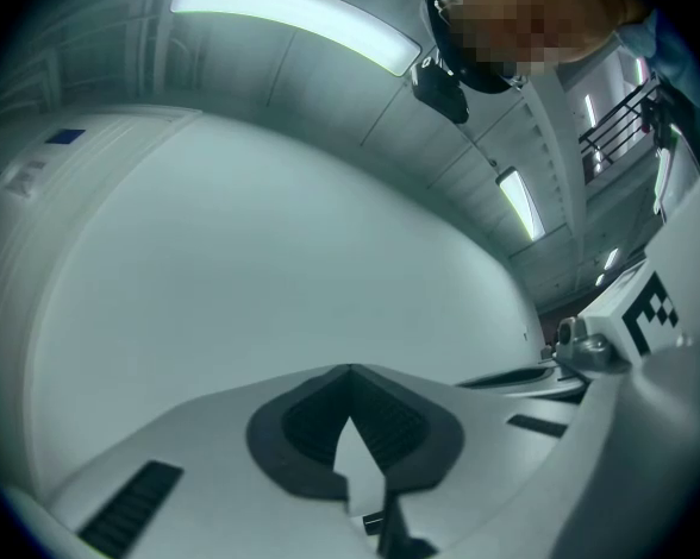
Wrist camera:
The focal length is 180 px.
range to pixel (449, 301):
781mm.
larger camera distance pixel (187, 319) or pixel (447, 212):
Pixel (447, 212).
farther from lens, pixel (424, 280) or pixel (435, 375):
Pixel (424, 280).
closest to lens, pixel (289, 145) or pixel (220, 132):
Pixel (220, 132).
